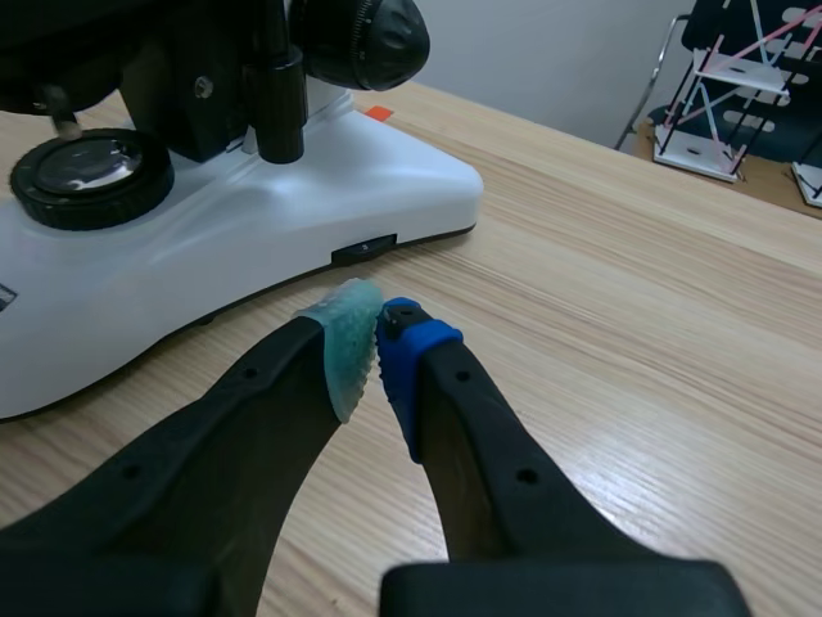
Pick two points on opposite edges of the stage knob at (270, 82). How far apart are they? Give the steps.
Physical size ~ 2.5 cm
Opposite edges: (244, 82), (305, 82)
Size in the image = 305 - 244 = 61 px
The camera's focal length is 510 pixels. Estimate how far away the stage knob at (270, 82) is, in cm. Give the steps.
Depth = focal length * physical size / size in the image = 510 * 2.5 / 61 = 20.9 cm
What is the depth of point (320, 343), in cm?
10.6
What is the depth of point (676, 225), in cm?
37.8
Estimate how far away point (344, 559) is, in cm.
20.6
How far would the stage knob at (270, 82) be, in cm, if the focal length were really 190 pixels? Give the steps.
Depth = focal length * physical size / size in the image = 190 * 2.5 / 61 = 7.8 cm
